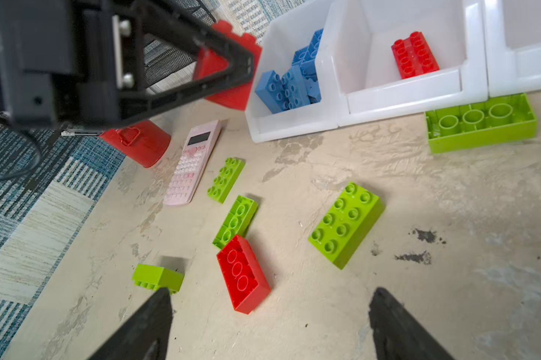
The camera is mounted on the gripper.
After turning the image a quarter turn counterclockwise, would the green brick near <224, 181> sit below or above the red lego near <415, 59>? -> below
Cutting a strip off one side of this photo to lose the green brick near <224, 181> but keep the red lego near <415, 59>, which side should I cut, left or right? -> left
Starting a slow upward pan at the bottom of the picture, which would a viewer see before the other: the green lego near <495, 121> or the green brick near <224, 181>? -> the green brick
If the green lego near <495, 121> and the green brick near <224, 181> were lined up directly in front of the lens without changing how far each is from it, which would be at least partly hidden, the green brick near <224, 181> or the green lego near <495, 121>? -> the green brick
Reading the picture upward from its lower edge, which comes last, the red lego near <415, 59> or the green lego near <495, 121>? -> the red lego
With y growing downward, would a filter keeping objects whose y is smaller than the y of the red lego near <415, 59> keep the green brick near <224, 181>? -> no
